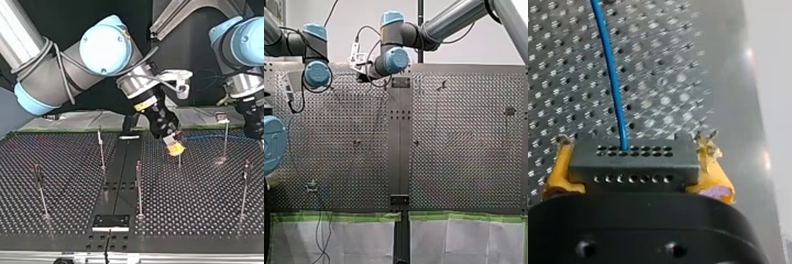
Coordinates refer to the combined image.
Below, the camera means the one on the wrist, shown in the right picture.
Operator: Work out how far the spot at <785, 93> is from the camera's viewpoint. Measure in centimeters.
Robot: ~37.2 centimeters
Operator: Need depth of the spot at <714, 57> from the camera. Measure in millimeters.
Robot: ~368 millimeters
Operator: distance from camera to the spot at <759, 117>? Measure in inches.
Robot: ~14.4 inches
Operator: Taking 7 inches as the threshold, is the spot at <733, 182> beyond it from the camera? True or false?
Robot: true
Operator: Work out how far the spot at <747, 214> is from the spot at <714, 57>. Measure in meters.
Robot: ~0.162 meters
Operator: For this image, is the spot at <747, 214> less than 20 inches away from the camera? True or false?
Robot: true
